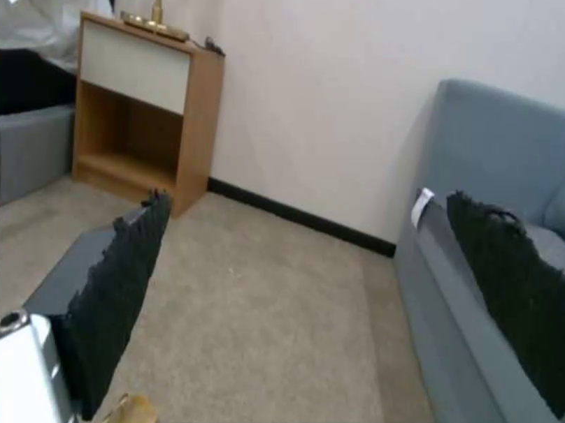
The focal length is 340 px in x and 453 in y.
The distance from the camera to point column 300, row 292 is one hundred three centimetres.
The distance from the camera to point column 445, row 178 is one hundred nineteen centimetres.
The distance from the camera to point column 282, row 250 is one hundred twenty-two centimetres.
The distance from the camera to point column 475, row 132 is one hundred sixteen centimetres.
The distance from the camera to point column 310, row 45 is one hundred thirty-three centimetres.
